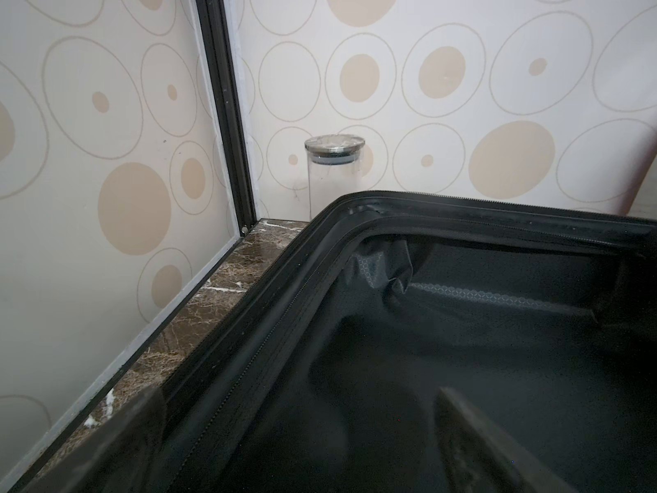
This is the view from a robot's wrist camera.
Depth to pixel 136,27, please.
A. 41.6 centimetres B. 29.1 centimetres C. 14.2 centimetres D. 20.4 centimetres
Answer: B.
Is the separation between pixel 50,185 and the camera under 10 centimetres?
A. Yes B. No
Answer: B.
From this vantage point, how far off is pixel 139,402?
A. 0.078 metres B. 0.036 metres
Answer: A.
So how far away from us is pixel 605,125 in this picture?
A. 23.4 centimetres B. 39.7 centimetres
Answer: B.
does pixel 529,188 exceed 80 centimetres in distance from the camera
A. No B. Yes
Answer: A.
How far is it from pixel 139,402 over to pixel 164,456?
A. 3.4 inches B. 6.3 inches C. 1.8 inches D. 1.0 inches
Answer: D.
